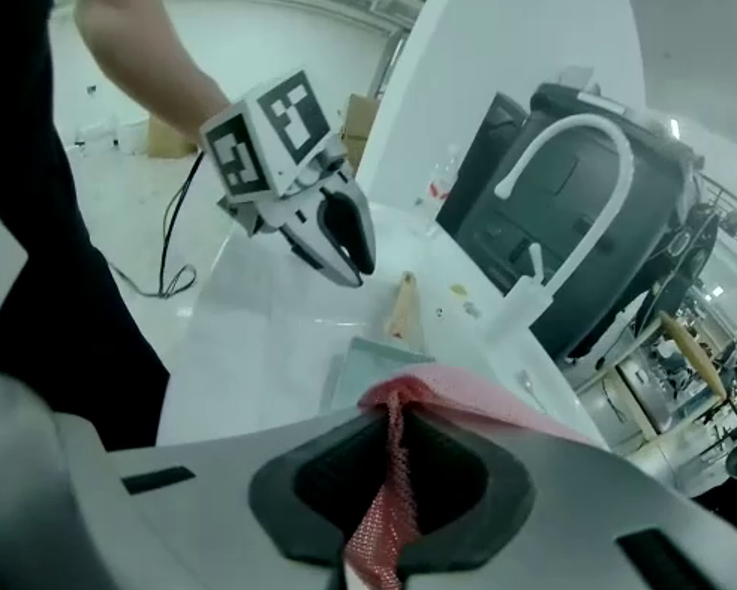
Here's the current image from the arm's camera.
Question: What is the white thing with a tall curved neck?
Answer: A faucet.

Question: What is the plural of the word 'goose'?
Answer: Geese.

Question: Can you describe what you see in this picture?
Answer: My gripper is holding a pink cloth by a white surface with a white curved faucet, while a person's arm reaches in with another gripper that has black-and-white square markers on it.

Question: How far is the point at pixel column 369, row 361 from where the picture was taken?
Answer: I'd estimate 395 mm.

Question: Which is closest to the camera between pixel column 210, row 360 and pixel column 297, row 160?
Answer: Pixel column 297, row 160 is nearer the lens.

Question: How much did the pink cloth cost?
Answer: I can't tell that from a photo.

